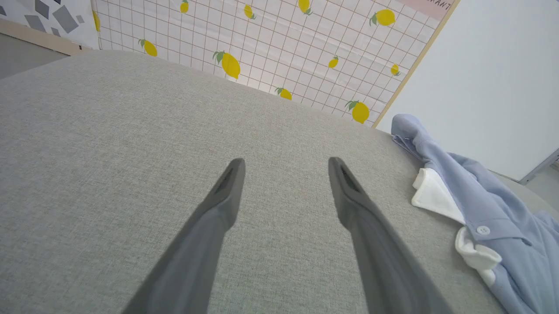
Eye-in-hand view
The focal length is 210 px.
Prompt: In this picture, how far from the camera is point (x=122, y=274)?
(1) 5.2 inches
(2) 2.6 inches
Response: (1)

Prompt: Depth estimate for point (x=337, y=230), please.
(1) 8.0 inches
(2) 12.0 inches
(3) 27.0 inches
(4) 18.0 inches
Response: (1)

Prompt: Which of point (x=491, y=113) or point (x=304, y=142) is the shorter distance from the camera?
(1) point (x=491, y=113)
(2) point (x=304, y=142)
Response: (2)

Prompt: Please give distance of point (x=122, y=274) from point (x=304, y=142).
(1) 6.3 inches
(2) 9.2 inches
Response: (2)

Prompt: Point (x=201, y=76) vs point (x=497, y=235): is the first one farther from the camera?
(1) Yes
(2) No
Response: (1)

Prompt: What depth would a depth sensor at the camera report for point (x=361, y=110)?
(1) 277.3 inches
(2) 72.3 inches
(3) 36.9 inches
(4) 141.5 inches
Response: (3)

